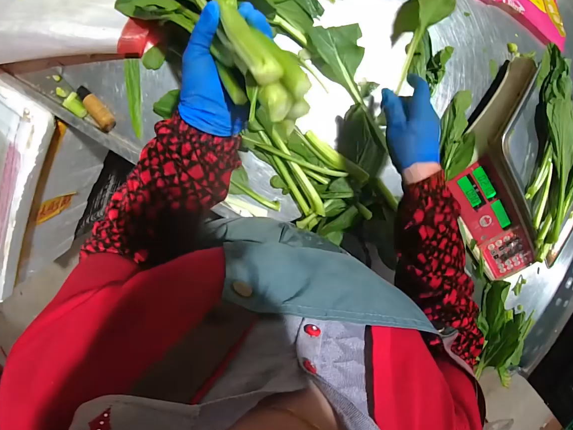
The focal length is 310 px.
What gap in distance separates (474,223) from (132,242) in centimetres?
52.1

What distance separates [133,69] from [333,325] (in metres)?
0.429

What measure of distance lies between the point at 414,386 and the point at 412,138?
239mm

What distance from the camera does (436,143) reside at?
315 millimetres

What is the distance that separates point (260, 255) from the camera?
252mm

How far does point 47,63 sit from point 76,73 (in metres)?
0.067

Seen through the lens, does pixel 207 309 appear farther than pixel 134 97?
No

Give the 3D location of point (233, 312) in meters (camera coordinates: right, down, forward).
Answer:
(-0.035, 0.067, 0.201)

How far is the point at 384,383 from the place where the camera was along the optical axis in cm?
18.4

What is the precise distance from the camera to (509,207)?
418 mm

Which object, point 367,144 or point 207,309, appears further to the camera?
point 367,144

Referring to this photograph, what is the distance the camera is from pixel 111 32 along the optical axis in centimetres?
32.5

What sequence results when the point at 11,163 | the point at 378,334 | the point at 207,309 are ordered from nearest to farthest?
the point at 207,309 → the point at 378,334 → the point at 11,163

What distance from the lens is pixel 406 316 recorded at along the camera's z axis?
23.6 cm

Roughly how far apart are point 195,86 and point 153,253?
0.170 m

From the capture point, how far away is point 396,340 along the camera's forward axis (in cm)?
21.6

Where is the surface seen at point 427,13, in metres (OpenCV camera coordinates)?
(0.217, -0.271, 0.331)

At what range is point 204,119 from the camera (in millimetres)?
253

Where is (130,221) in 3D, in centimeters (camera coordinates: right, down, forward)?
(-15.2, 0.9, 27.4)

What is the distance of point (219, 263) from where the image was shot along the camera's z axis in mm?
232

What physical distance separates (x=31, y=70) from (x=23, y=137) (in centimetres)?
12.3

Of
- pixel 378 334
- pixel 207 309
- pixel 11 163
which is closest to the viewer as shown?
pixel 207 309
